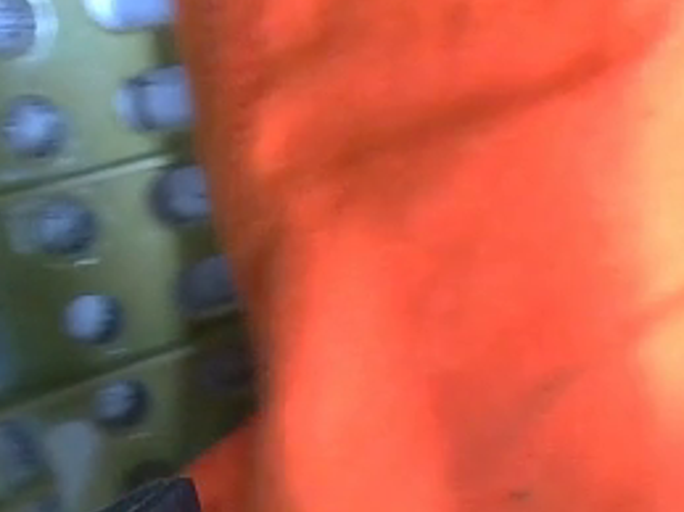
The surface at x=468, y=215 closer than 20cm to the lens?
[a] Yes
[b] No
[a]
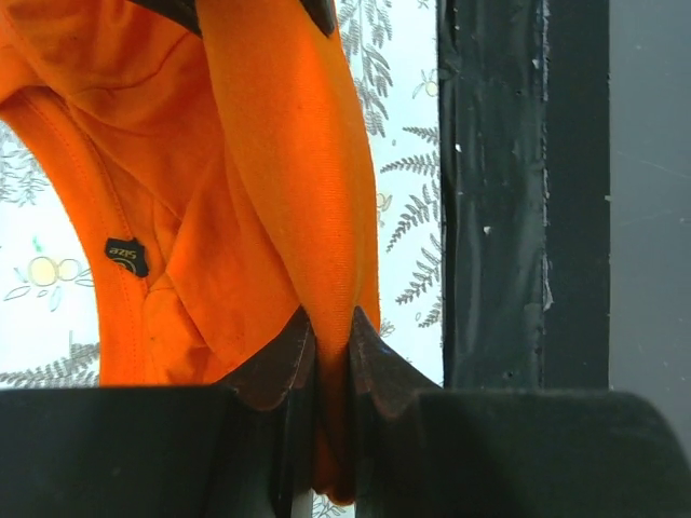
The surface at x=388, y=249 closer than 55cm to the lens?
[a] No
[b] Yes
[b]
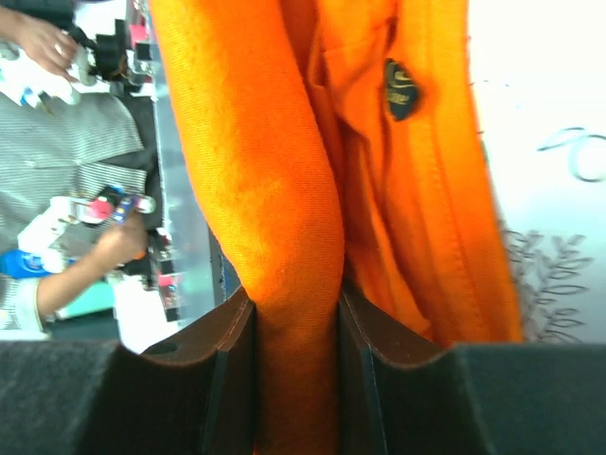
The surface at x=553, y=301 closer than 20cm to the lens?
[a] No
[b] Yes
[b]
